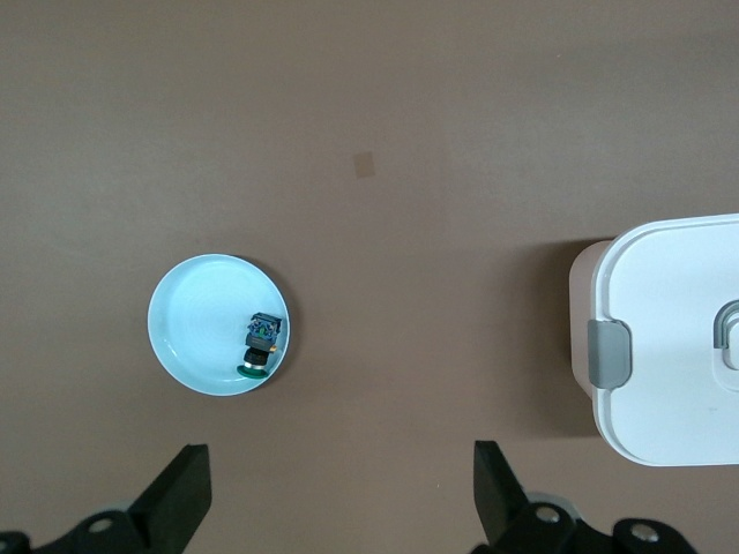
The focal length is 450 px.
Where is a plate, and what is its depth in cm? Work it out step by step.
Position in the image: (203, 305)
Edges: (148, 324), (289, 324)
Size in pixels = 289 - 148 = 141 px
Real size ≈ 18.4 cm
Depth = focal length * real size / size in pixels = 450 * 18.4 / 141 = 58.7 cm
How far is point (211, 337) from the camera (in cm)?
59.1
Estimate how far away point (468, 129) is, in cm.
54.8
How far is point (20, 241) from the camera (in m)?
0.594
